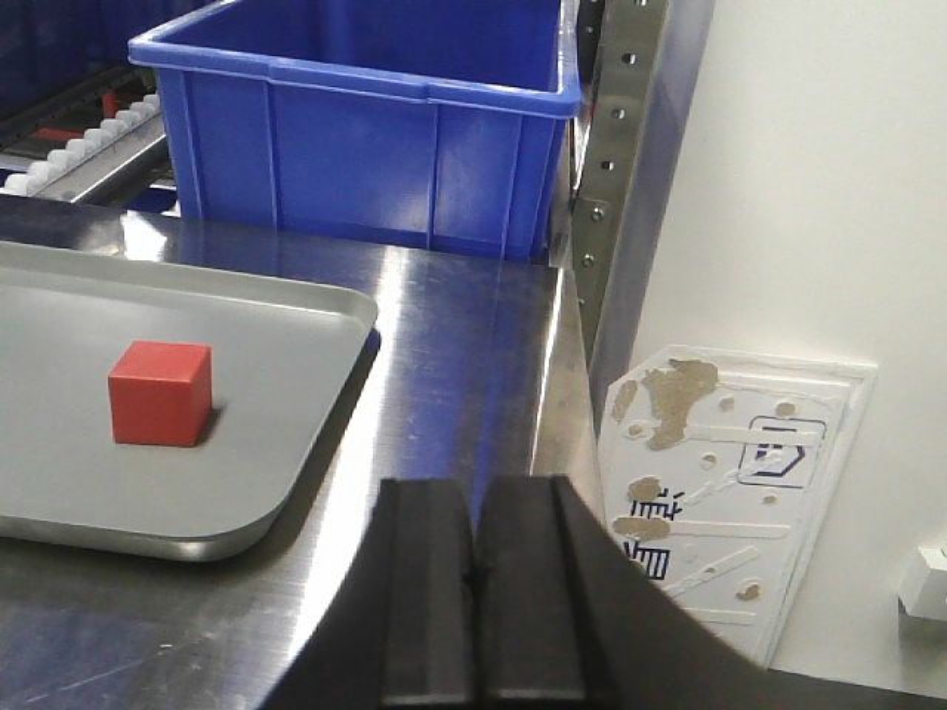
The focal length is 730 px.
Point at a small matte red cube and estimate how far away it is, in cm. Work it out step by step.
Position in the image: (159, 383)
Opposite edges: (159, 342), (159, 444)
Apparent size = 444 − 342 = 102 px
Real size ≈ 5.1 cm
Depth = focal length × real size / apparent size = 730 × 5.1 / 102 = 36.5 cm
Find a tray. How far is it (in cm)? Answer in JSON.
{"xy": [287, 339], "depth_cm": 46.7}
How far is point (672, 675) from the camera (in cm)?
6.9
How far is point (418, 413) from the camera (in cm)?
41.5
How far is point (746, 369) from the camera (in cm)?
87.0
